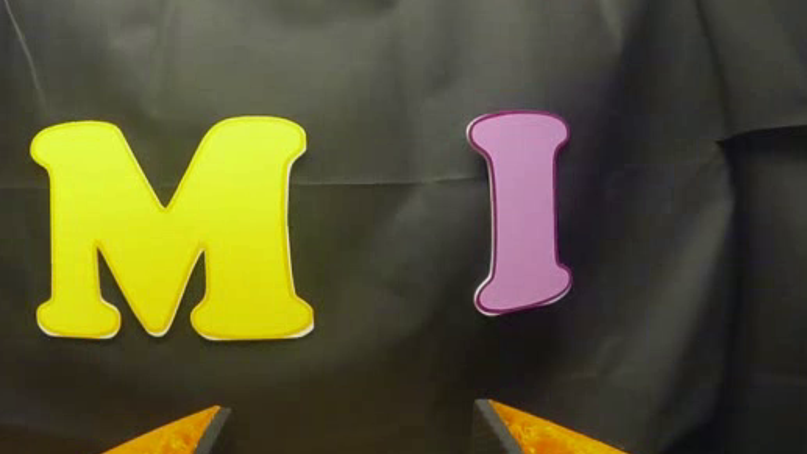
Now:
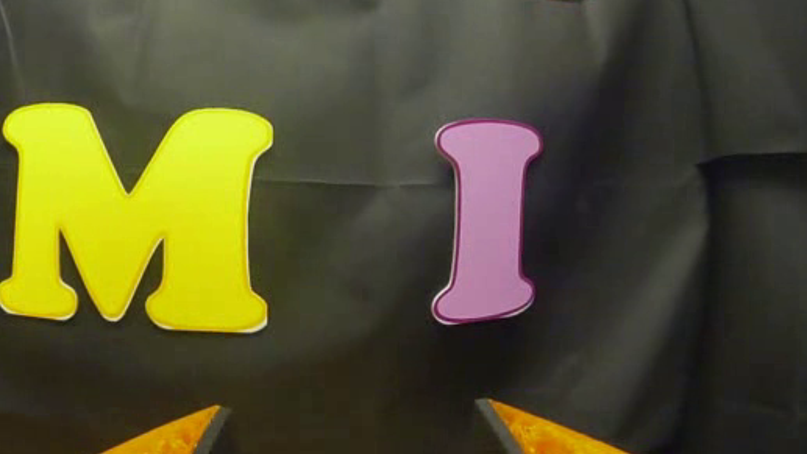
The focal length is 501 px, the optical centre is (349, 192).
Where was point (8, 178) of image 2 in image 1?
[40, 200]
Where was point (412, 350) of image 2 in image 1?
[456, 343]
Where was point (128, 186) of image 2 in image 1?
[164, 200]
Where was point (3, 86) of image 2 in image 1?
[26, 107]
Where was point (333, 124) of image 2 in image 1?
[364, 124]
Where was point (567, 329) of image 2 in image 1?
[605, 312]
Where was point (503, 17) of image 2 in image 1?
[519, 9]
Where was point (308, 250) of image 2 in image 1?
[350, 251]
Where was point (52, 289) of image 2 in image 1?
[93, 308]
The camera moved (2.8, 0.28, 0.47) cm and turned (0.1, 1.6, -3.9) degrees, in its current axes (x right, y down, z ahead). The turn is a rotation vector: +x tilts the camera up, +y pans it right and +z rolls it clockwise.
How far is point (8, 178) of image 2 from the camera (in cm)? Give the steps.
In image 1: (40, 200)
Lens distortion: too large to triangulate
Depth by eye ≈ 53.9 cm
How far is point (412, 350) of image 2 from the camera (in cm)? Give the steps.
In image 1: (456, 343)
Lens distortion: too large to triangulate
Depth by eye ≈ 63.2 cm
